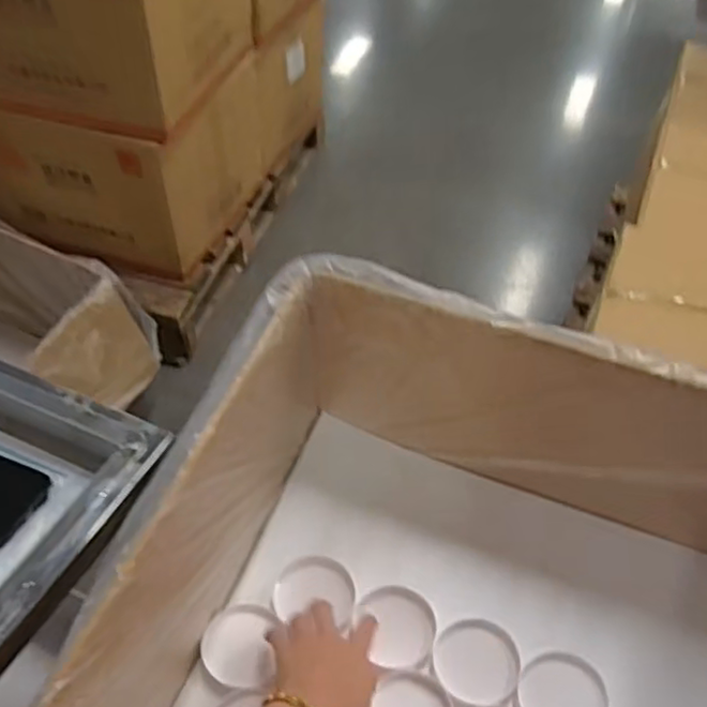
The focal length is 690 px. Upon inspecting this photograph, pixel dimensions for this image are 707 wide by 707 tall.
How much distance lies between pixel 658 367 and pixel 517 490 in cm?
21.3

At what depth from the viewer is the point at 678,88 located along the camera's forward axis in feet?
6.247

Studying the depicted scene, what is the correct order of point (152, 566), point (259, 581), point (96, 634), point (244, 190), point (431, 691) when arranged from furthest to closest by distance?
1. point (244, 190)
2. point (259, 581)
3. point (431, 691)
4. point (152, 566)
5. point (96, 634)

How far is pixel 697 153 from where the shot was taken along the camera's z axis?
5.405 feet

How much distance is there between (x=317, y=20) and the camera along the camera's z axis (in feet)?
7.072

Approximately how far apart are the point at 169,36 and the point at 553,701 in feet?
4.340

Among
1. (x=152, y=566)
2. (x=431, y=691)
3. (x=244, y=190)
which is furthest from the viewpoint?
(x=244, y=190)

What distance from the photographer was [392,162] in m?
2.599

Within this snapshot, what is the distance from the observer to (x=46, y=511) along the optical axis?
550mm

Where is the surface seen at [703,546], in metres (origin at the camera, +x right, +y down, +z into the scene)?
(0.344, 0.194, 0.664)

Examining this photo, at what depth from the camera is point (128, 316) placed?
1.416 m

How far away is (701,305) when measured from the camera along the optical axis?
1290 mm

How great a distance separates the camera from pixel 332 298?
59.8 cm

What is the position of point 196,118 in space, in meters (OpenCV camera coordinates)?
(-0.334, -0.474, 1.589)

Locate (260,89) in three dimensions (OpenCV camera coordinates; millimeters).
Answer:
(-236, -635, 1908)

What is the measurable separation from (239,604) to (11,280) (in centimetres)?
125.2

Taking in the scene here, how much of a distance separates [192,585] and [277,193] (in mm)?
1756

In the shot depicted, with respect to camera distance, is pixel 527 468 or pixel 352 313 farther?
pixel 527 468

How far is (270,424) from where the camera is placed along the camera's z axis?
618mm

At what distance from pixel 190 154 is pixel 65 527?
1.231m

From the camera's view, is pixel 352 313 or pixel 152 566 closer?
pixel 152 566

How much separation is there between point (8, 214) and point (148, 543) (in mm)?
1557
